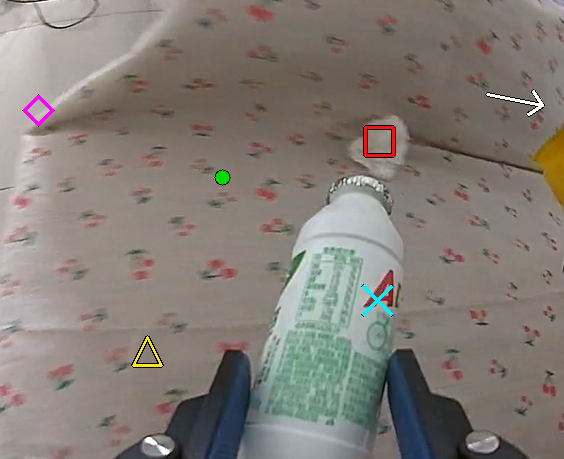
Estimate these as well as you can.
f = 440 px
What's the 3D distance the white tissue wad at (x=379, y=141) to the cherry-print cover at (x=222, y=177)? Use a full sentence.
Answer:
The estimated distance from the cherry-print cover at (x=222, y=177) to the white tissue wad at (x=379, y=141) is 111 millimeters.
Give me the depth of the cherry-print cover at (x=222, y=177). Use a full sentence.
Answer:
The camera sees the cherry-print cover at (x=222, y=177) at a depth of 270 millimeters.
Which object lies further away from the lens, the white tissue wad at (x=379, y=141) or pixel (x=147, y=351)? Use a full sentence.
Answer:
Of the white tissue wad at (x=379, y=141) and pixel (x=147, y=351), the one with the larger depth is the white tissue wad at (x=379, y=141).
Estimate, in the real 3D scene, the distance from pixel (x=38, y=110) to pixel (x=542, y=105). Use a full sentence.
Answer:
The real-world distance between pixel (x=38, y=110) and pixel (x=542, y=105) is approximately 821 millimeters.
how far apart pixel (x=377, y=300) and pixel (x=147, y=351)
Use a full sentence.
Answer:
Measured in 3D, the distance from pixel (x=377, y=300) to pixel (x=147, y=351) is 122 millimeters.
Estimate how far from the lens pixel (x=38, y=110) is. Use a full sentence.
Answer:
In this image, the depth of pixel (x=38, y=110) is roughly 731 millimeters.
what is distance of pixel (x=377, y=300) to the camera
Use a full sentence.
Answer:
The camera sees pixel (x=377, y=300) at a depth of 123 millimeters.
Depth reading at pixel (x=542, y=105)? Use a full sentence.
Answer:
From the viewpoint of this photo, pixel (x=542, y=105) is 294 millimeters away.
